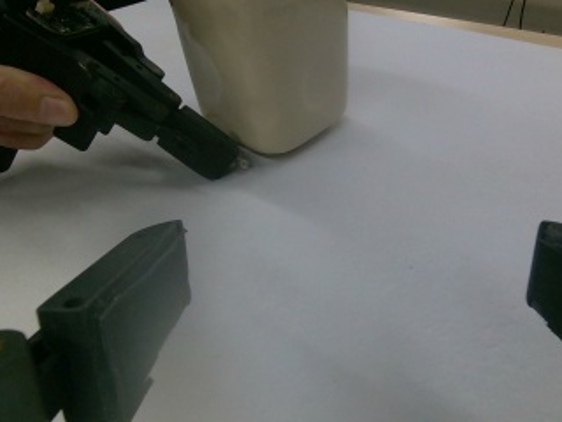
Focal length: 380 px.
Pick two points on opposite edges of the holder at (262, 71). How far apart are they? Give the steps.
True size ≈ 9.3 cm
Edges: (192, 77), (346, 77)
Size in the image = 346 - 192 = 154 px
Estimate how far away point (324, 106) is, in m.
0.235
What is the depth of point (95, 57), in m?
0.201
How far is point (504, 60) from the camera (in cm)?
33.2
